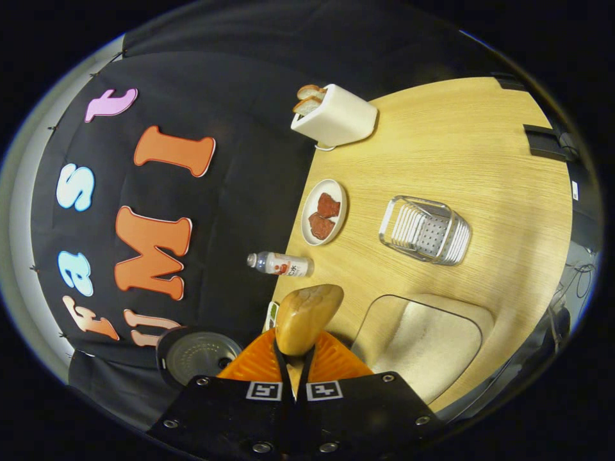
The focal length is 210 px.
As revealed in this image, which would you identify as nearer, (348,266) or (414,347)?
(414,347)

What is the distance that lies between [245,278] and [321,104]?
723 millimetres

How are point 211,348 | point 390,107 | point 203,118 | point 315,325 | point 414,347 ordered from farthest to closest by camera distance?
point 203,118, point 390,107, point 211,348, point 414,347, point 315,325

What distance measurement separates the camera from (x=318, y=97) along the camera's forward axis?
375 millimetres

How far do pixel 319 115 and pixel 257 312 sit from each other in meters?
0.87

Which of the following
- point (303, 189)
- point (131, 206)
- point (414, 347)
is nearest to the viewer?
point (414, 347)

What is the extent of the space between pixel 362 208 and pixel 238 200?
445 mm

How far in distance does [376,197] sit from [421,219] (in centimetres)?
14.6

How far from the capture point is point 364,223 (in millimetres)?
446

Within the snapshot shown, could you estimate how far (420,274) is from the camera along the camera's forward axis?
11.49 inches

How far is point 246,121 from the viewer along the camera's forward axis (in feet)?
2.07

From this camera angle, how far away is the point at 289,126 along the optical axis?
0.71m

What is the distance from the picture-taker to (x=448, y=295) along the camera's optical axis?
0.23 meters

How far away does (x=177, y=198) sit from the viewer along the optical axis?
1.947 ft

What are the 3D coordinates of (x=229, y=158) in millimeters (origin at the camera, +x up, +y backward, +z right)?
(291, -644, -270)

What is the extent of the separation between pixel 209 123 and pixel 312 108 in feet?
1.37

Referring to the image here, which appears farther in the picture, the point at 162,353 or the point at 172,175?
the point at 172,175

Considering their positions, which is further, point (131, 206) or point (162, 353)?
point (131, 206)

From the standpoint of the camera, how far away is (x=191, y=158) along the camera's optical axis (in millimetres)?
582

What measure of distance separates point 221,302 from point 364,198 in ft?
2.30

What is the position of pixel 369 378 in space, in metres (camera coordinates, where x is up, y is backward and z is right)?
(-0.073, -0.064, 0.029)

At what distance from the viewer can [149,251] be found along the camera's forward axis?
1.868 feet

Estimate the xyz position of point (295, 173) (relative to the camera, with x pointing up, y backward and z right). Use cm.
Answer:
(25.2, -76.6, -4.3)
